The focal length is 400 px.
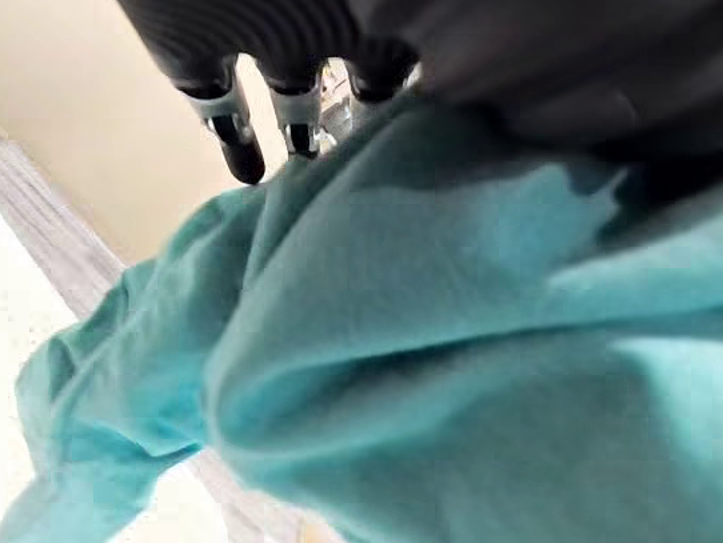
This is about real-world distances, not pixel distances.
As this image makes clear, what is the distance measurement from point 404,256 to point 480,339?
1.9cm

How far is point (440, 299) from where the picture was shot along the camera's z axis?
0.061 m

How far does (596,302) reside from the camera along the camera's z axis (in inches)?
2.25

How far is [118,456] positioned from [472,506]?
0.383 ft

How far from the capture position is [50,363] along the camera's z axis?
0.140 m

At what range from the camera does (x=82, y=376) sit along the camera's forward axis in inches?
4.71

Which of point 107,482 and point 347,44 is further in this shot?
point 107,482

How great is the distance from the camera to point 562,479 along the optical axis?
62mm

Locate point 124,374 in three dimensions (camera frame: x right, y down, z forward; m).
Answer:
(-0.061, 0.027, 0.104)

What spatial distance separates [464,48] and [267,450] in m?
0.076

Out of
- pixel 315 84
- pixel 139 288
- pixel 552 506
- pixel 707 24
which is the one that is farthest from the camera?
pixel 139 288

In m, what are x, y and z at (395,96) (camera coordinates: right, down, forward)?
(0.006, -0.031, 0.072)

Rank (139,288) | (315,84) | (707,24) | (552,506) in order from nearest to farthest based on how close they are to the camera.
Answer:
(707,24)
(552,506)
(315,84)
(139,288)

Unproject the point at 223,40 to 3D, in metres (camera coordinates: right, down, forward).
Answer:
(-0.023, -0.039, 0.069)

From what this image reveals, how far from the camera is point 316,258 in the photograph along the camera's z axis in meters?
0.069

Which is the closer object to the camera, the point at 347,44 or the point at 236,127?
the point at 347,44

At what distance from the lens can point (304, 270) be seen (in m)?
0.070

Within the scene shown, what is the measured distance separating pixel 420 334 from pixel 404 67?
4.6 cm

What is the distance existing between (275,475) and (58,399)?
0.090m

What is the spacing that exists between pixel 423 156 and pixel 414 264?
1.7 centimetres

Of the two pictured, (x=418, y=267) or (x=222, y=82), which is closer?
(x=418, y=267)

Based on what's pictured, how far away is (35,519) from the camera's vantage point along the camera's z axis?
0.140 meters

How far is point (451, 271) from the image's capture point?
61 mm
